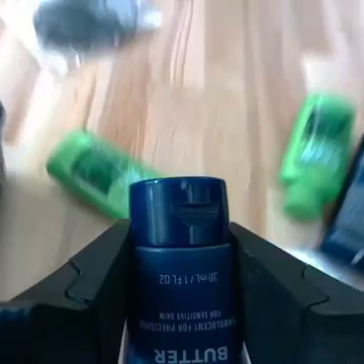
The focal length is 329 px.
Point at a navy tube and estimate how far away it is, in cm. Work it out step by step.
Pixel: (177, 273)
Endpoints: (129, 270), (236, 270)
Span in the image = 236 − 129 = 107 px
Real span ≈ 2.8 cm
Depth = focal length × real span ÷ span in the image = 329 × 2.8 ÷ 107 = 8.6 cm
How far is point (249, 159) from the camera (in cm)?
24.6
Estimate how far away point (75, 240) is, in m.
0.208
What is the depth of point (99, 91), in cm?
26.9
